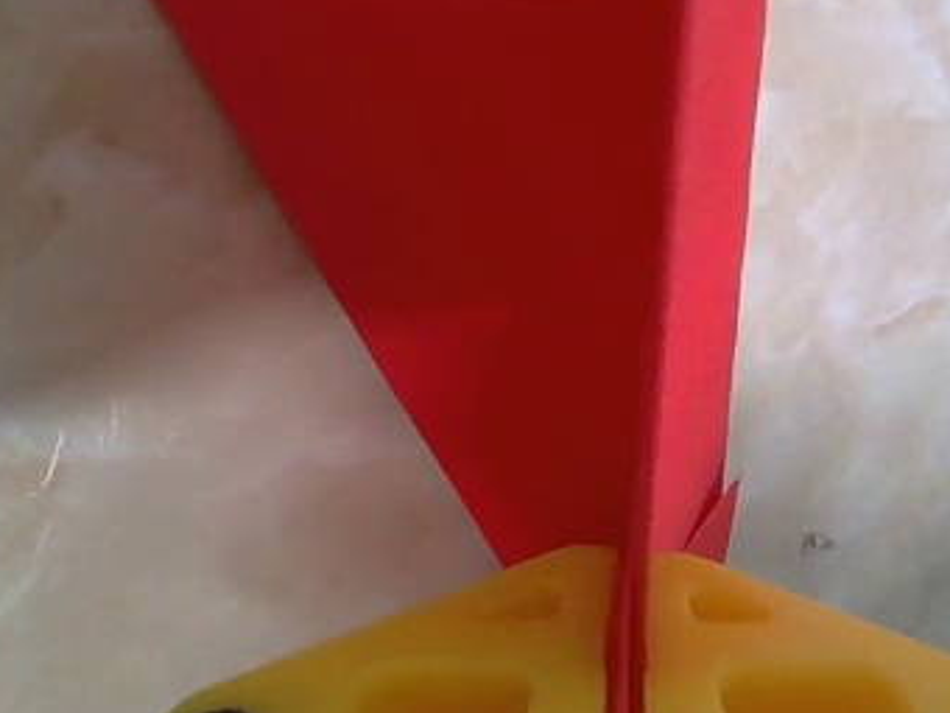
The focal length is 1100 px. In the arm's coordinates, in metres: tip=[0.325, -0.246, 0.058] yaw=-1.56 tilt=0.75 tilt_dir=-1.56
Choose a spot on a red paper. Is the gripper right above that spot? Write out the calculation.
Red paper: pixel (487, 160)
Spot straight below the gripper: (363, 380)
Error right in the picture ≈ 0.014 m
Error up in the picture ≈ 0.024 m
Picture right, in the arm's axes = (cos(yaw), sin(yaw)) = (cos(-1.56), sin(-1.56)) = (0.011, -1.000)
Picture up, in the arm's axes = (-sin(yaw), cos(yaw)) = (1.000, 0.011)
Move = error right · picture right + error up · picture up = 0.014 · (0.011, -1.000) + 0.024 · (1.000, 0.011) = (0.024, -0.014) m
Target = tip + move = (0.325, -0.246) + (0.024, -0.014) = (0.349, -0.260) m
Distance to move = √(0.024² + (-0.014)²) = 0.028 m
Lined up (within 0.02 m)? 0.028 ≥ 0.02, so no
